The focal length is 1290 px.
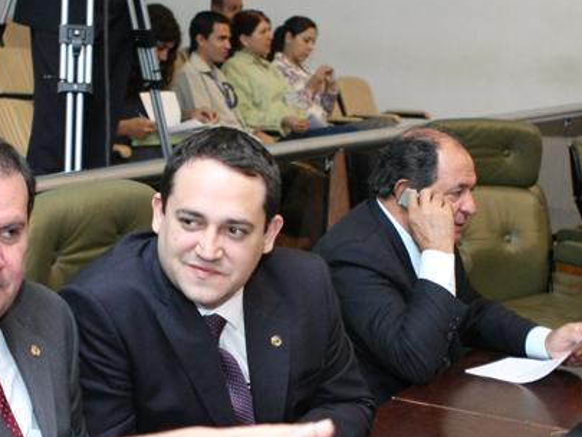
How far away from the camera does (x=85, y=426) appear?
213 cm

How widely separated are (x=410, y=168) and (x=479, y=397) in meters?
0.74

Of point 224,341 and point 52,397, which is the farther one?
point 224,341

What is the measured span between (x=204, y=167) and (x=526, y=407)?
812mm

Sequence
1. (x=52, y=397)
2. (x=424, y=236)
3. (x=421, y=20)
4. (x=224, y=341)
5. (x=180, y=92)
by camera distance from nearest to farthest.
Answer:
(x=52, y=397)
(x=224, y=341)
(x=424, y=236)
(x=180, y=92)
(x=421, y=20)

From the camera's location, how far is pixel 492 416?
2.45m

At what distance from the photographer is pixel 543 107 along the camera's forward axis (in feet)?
27.6

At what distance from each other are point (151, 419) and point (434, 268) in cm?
93

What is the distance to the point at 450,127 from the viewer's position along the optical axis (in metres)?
4.61

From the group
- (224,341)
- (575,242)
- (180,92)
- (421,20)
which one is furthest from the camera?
(421,20)

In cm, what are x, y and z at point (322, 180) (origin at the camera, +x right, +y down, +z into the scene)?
(10, -12, 418)

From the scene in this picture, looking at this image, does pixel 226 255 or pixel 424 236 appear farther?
pixel 424 236

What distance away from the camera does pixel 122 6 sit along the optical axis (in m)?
3.92

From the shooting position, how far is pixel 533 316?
4.31 meters

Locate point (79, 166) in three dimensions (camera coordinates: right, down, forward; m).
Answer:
(-0.56, -0.14, 3.41)

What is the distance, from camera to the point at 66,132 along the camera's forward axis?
3472mm

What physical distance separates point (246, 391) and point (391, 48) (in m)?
6.97

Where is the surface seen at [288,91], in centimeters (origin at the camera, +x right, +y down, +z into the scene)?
(-2, -72, 736)

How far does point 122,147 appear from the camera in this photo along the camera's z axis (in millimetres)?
5257

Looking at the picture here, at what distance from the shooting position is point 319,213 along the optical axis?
4188 millimetres

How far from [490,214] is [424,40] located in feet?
14.9

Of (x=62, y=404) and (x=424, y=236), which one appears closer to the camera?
(x=62, y=404)

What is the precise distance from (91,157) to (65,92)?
536mm
